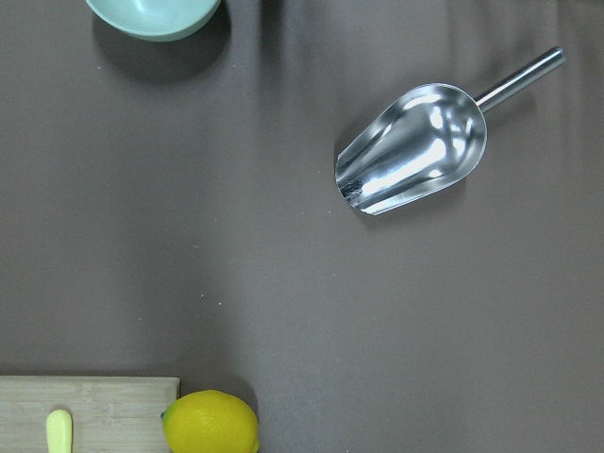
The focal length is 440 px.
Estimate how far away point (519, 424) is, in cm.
45.1
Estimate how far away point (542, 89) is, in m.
0.457
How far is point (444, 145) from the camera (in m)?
0.420
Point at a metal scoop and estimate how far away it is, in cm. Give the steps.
Pixel: (427, 141)
Endpoints: (420, 86), (481, 156)
Size in pixels = sqrt((481 - 420)^2 + (156 - 86)^2) = 93 px
Actual size: about 8.9 cm
Depth = focal length * actual size / size in pixels = 440 * 8.9 / 93 = 42.1 cm
